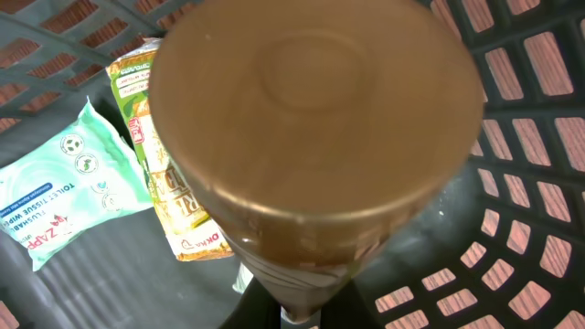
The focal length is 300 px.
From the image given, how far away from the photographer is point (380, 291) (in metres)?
0.223

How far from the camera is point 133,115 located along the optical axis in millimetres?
174

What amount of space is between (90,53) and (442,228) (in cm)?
26.3

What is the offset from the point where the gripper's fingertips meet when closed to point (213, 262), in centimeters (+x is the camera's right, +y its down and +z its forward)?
(-6.4, 4.5, 14.3)

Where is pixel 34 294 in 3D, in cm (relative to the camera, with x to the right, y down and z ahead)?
(-21.6, 10.7, 24.4)

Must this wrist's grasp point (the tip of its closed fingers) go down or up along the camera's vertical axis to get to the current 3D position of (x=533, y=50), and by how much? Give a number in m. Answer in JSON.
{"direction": "up", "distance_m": 0.080}

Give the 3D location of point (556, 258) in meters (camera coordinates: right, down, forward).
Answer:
(0.136, 0.048, 0.152)

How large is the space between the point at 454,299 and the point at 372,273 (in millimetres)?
62

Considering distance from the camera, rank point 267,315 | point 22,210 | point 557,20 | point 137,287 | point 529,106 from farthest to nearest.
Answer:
point 137,287
point 22,210
point 529,106
point 557,20
point 267,315

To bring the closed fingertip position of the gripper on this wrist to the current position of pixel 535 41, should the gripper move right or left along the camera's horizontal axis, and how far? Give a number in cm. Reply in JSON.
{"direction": "right", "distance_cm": 9.5}

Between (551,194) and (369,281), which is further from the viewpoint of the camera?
(369,281)

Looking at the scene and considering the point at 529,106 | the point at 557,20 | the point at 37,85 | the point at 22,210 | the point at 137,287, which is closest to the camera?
the point at 557,20

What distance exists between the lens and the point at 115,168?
0.205 meters

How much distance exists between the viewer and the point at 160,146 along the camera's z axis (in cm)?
17.5

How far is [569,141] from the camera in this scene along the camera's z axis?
12.3 cm

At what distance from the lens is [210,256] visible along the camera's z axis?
0.201 metres

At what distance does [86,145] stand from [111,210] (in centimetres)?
4.7

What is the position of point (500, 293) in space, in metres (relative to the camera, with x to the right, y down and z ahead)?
(0.120, 0.075, 0.171)

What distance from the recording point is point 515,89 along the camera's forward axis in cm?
13.6

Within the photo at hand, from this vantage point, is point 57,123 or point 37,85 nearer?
point 37,85

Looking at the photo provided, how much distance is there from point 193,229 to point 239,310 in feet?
0.449

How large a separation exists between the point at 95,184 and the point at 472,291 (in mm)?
258

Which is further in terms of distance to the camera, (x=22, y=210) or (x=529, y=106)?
(x=22, y=210)

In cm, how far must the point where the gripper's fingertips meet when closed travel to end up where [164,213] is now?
12.1

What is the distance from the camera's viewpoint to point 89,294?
0.812 ft

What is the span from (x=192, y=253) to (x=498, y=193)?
7.91 inches

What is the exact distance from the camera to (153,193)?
0.184 meters
